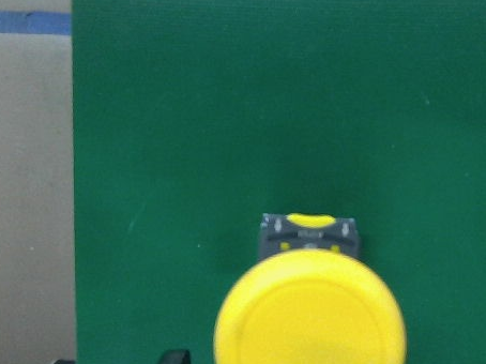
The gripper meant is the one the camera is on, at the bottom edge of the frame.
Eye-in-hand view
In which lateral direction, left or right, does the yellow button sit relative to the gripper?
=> Left.
